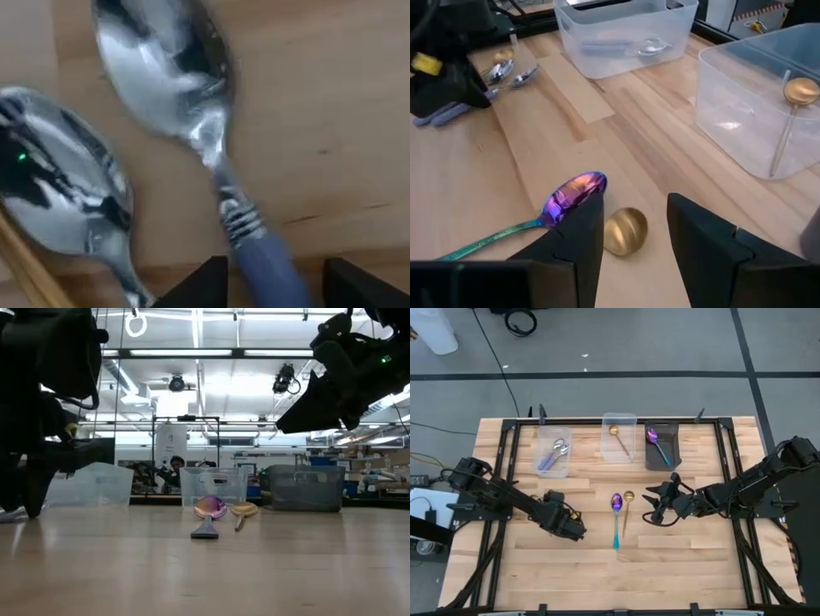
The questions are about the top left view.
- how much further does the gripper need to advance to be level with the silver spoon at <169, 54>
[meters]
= 0.013
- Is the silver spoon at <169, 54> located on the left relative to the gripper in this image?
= Yes.
